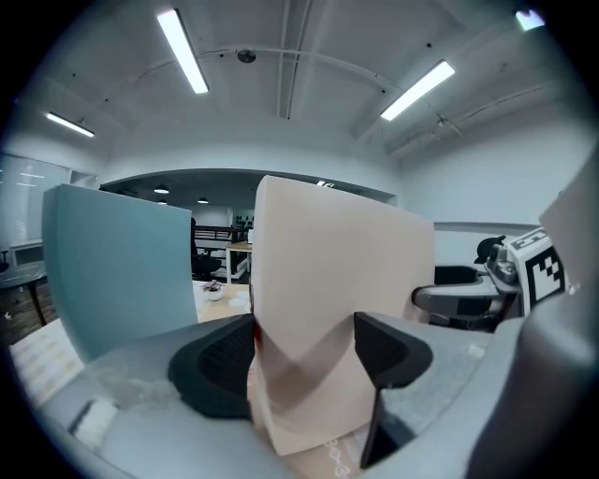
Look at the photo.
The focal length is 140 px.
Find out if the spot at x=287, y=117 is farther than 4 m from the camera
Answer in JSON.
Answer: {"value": false}
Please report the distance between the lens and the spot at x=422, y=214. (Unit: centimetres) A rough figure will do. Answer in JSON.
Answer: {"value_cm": 226}
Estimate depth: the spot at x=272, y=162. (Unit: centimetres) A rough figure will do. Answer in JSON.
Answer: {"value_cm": 233}
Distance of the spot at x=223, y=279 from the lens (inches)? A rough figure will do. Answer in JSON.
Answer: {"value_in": 92}
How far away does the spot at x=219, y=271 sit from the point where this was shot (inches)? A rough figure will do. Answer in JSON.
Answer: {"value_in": 101}
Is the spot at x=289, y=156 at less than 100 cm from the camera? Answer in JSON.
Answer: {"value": false}
